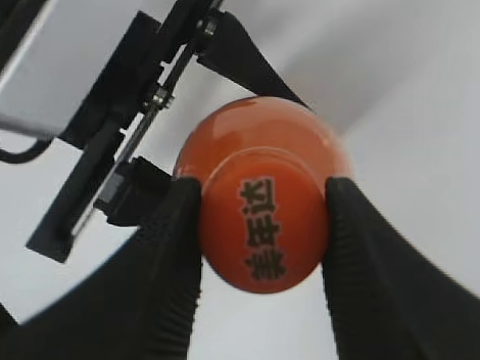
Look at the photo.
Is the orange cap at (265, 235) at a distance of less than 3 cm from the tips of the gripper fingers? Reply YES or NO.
YES

